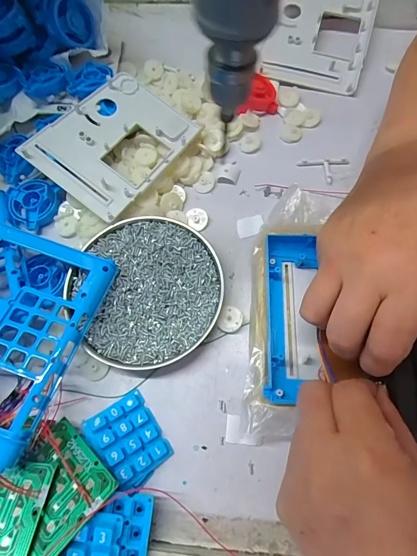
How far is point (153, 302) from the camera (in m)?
0.286
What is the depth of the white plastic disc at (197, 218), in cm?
32.9
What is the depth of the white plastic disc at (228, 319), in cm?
29.3
